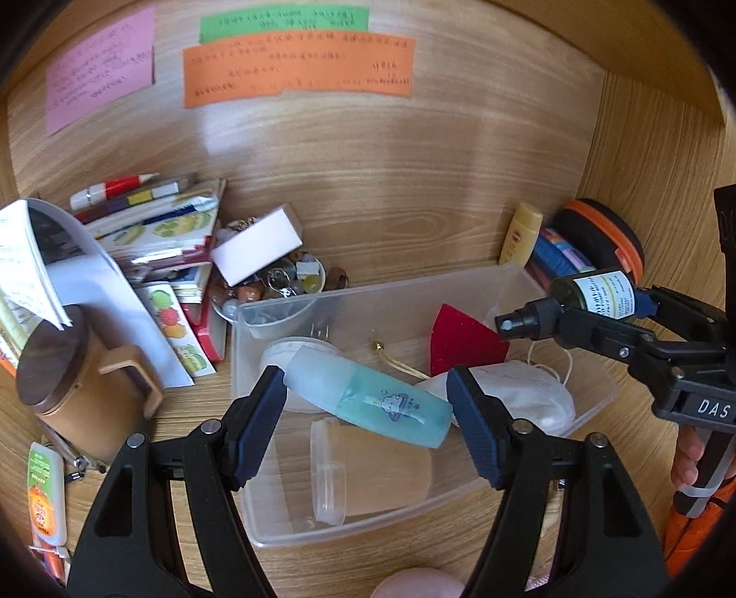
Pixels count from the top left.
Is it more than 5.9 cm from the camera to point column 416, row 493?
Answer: yes
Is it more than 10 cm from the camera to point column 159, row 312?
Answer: yes
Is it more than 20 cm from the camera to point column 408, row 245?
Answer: yes
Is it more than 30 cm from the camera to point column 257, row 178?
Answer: no
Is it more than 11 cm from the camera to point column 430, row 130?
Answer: yes
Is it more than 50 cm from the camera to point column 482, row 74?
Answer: no
